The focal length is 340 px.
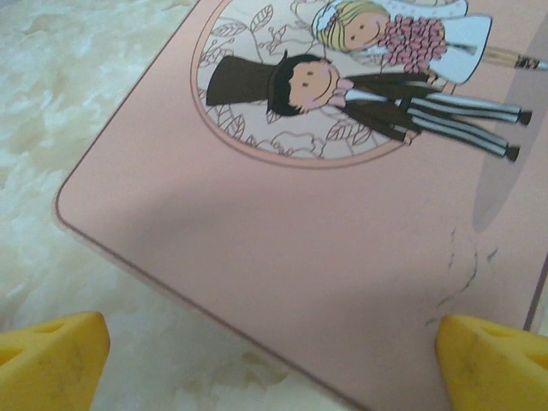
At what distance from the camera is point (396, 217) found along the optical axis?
0.106 metres

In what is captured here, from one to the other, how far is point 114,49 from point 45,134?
3.89 inches

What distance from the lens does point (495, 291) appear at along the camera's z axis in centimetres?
9.1

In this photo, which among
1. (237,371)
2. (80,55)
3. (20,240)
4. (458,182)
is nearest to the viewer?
(458,182)

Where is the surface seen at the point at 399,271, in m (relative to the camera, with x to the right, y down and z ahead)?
(0.039, 0.019, 0.100)

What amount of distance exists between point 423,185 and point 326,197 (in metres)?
0.031

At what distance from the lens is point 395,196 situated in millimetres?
108

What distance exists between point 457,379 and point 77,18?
1.377 feet

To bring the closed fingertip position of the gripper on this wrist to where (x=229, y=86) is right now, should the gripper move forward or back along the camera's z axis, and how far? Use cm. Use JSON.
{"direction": "forward", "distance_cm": 4.6}

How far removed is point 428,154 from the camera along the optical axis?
0.110 m

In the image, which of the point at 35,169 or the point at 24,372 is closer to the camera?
the point at 24,372

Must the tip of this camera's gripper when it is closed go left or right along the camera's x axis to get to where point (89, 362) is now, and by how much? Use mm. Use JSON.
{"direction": "left", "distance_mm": 47}

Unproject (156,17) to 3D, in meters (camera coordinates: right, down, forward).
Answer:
(-0.104, -0.177, 0.309)

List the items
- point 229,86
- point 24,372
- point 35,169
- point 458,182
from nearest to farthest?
point 24,372 < point 458,182 < point 229,86 < point 35,169

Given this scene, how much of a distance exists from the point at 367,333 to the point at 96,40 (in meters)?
0.351

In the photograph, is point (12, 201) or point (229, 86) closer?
point (229, 86)

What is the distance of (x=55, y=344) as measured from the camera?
0.074m

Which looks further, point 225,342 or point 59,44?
point 59,44

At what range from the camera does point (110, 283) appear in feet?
0.718

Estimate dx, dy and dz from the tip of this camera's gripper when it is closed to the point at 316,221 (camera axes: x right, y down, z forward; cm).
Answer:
(1.5, -3.0, 1.7)

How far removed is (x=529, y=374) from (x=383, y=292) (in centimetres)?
4.0

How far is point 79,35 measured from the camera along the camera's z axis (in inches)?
12.78

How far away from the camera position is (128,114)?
0.488 feet

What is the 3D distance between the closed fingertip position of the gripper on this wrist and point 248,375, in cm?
10.4

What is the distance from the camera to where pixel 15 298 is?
0.231 meters

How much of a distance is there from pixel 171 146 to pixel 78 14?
0.307 meters

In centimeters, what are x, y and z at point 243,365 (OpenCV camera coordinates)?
(-1.3, 8.6, 18.3)
